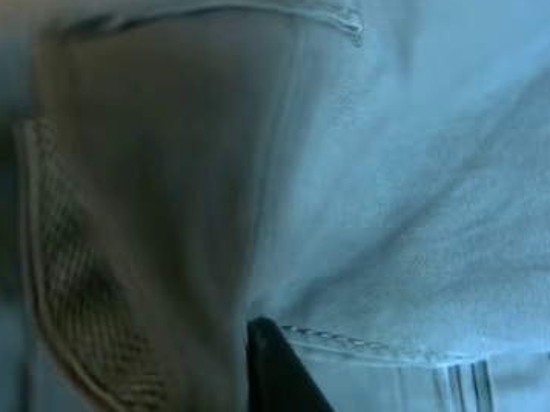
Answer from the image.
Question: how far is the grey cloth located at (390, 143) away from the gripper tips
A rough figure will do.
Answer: 0.07 metres

